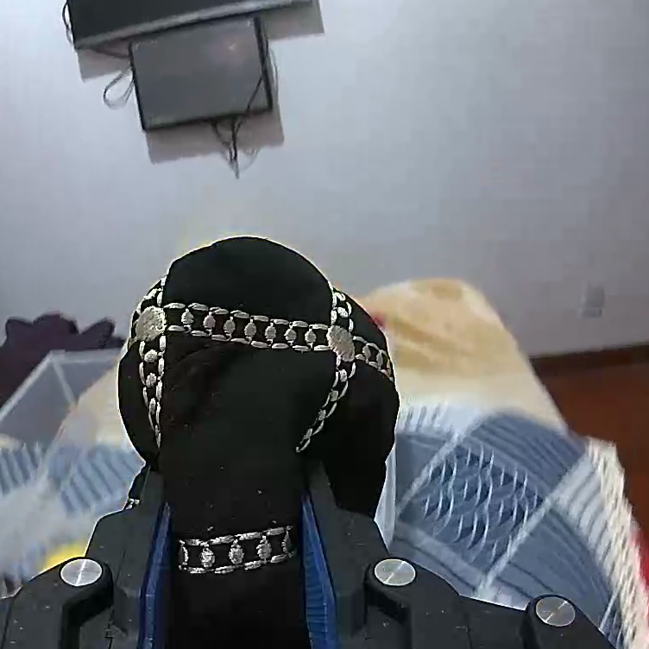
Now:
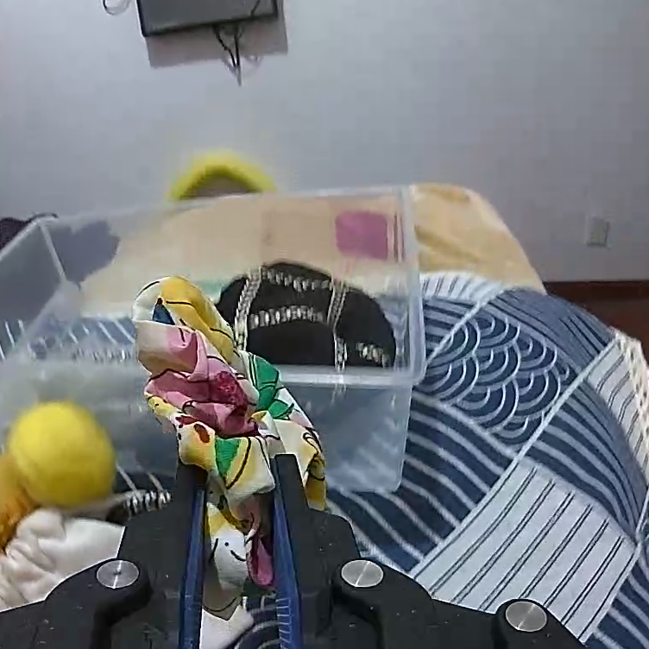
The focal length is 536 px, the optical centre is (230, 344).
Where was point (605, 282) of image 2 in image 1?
[602, 351]
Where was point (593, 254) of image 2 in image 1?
[589, 323]
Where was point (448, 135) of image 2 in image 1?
[442, 220]
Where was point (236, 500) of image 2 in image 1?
moved
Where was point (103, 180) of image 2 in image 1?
[107, 274]
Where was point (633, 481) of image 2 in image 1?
[597, 591]
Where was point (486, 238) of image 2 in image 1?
[477, 333]
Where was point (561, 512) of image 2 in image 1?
hidden
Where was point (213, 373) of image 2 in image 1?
moved
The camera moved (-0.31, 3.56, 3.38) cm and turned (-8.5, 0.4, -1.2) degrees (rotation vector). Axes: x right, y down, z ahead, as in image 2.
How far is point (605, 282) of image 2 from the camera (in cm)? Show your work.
Same point in image 1: (602, 351)
Lens distortion: too large to triangulate
Estimated depth: about 155.2 cm
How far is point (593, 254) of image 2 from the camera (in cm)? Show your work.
Same point in image 1: (589, 323)
Lens distortion: too large to triangulate
Estimated depth: about 151.3 cm
